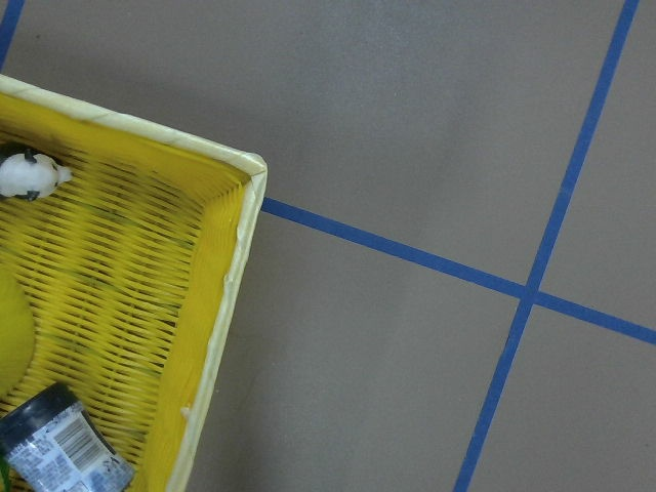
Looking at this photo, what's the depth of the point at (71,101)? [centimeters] It's about 25.0 cm away.
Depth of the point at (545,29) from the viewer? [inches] About 13.5 in from the camera.
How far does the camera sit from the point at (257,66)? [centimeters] 32.9 cm.
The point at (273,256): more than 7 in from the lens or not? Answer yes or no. yes
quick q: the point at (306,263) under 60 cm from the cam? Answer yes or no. yes
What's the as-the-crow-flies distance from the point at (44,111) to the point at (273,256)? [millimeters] Estimated: 160 mm.
